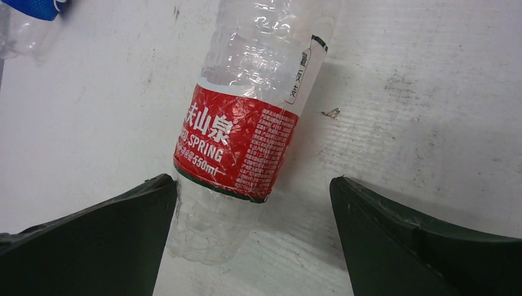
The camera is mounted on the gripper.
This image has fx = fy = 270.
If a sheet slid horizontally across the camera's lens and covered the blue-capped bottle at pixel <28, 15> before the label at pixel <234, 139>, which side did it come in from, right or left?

left

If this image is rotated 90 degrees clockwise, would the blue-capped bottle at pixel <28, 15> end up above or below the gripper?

above

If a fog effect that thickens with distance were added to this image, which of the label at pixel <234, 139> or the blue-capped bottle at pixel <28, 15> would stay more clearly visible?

the label

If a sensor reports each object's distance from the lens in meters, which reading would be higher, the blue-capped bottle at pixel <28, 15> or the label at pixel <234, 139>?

the blue-capped bottle

